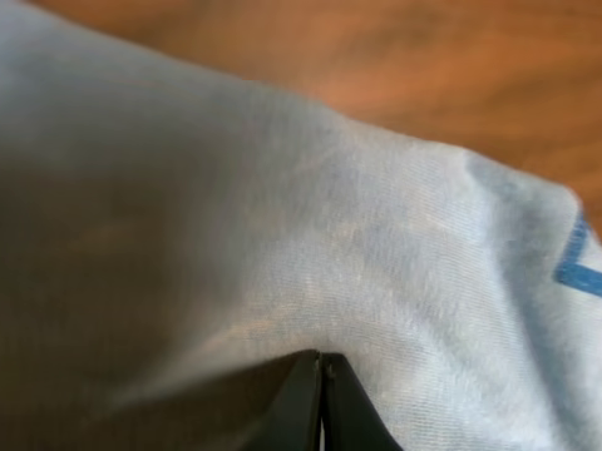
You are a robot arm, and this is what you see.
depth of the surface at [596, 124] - 4.6 inches.
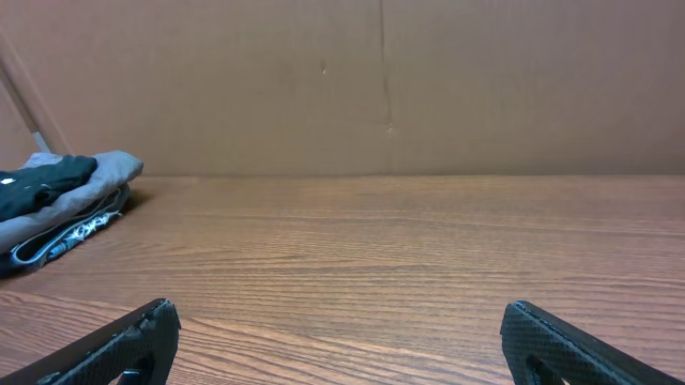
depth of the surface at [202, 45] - 23.9 inches.
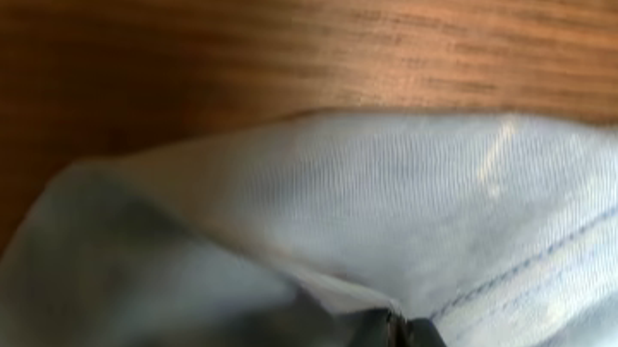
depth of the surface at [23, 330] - 4.1 inches.
